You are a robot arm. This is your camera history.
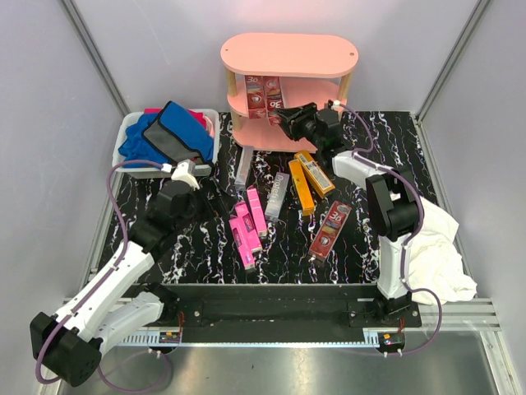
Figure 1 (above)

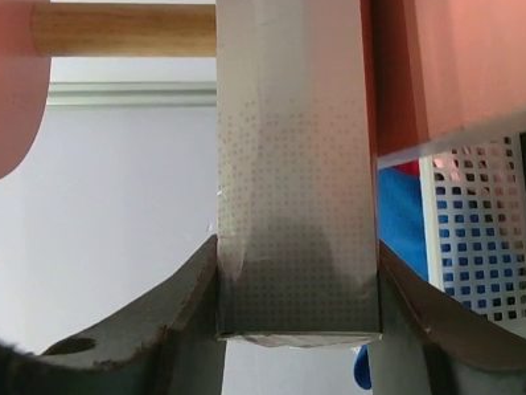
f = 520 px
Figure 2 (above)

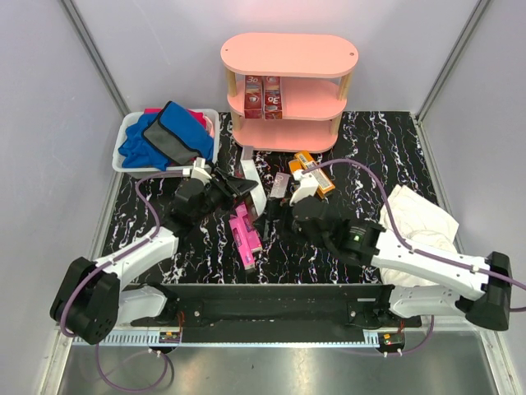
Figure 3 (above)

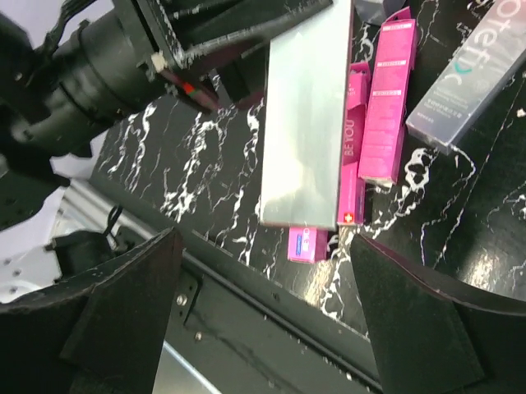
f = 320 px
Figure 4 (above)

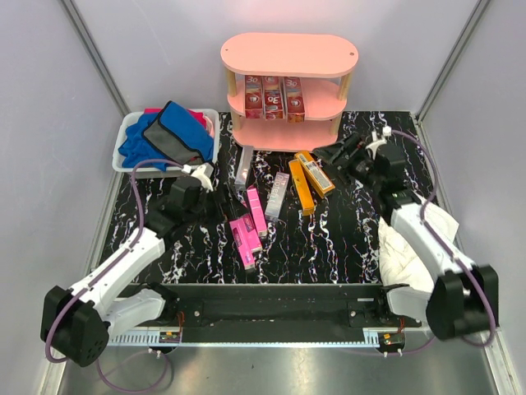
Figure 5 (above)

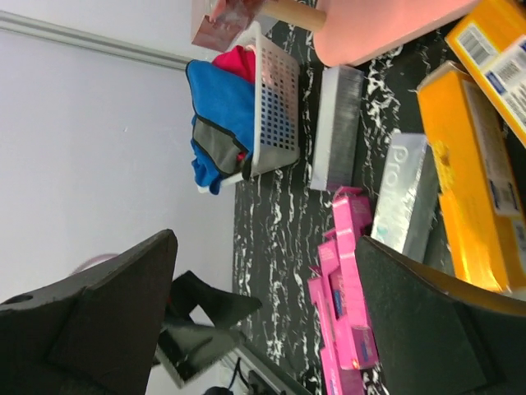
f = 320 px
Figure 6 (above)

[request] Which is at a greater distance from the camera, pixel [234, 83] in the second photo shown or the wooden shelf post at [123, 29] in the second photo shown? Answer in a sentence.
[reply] I'd go with the wooden shelf post at [123, 29] in the second photo shown.
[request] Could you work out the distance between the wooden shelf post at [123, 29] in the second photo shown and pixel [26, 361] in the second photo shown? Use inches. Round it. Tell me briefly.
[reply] Around 11 inches.
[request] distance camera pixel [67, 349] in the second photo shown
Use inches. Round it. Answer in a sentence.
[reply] The camera is 3 inches from pixel [67, 349] in the second photo shown.
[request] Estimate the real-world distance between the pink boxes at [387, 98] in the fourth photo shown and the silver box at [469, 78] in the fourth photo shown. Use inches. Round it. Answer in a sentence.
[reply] They're about 3 inches apart.
